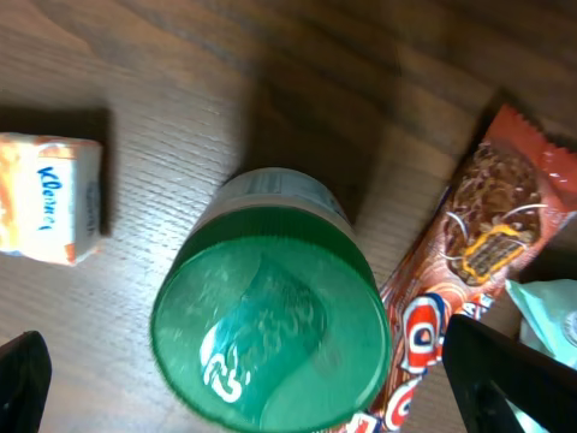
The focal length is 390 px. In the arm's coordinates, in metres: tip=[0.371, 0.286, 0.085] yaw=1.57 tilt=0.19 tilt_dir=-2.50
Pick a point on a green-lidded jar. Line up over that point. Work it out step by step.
Green-lidded jar: at (271, 318)
Where the gripper would land: (240, 339)
Offset right in the picture ≈ 0.008 m
Offset up in the picture ≈ 0.006 m
Picture right, in the arm's axes = (cos(yaw), sin(yaw)) = (cos(1.57), sin(1.57)) = (0.001, 1.000)
Picture up, in the arm's axes = (-sin(yaw), cos(yaw)) = (-1.000, 0.001)
Move = offset right × picture right + offset up × picture up = 0.008 × (0.001, 1.000) + 0.006 × (-1.000, 0.001) = (-0.006, 0.008) m
Target = tip + move = (0.371, 0.286) + (-0.006, 0.008) = (0.365, 0.294) m
Length of the move = √((-0.006)² + 0.008²) = 0.010 m
Lined up to begin with (within 0.02 m)? 0.010 < 0.02, so yes
